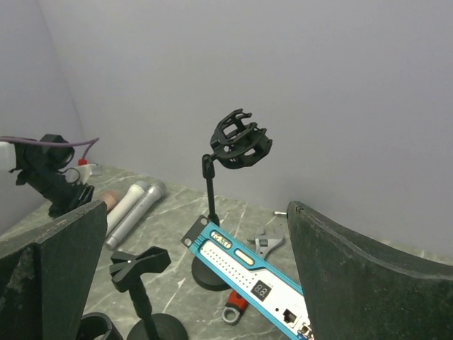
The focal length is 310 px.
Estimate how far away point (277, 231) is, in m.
0.714
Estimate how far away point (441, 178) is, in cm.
56.3
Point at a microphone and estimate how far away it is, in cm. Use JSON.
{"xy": [156, 189], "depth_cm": 83.8}
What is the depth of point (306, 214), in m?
0.121
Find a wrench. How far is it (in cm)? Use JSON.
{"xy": [267, 242], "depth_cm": 68.7}
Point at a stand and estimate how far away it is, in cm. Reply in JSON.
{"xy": [142, 265], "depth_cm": 40.5}
